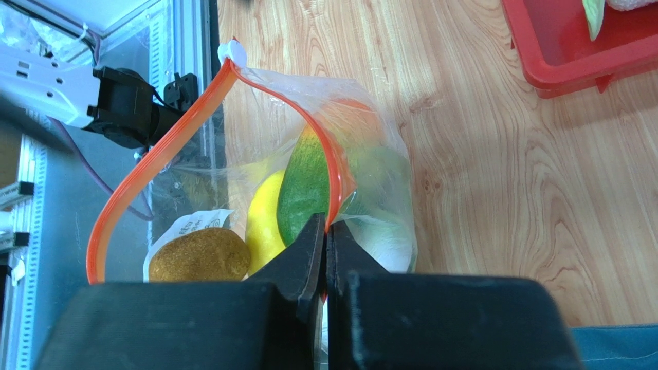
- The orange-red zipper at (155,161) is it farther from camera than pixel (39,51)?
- No.
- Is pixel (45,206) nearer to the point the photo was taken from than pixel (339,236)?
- No.
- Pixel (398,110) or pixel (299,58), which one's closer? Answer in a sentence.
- It's pixel (398,110).
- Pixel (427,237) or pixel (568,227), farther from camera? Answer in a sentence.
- Pixel (427,237) is deeper.
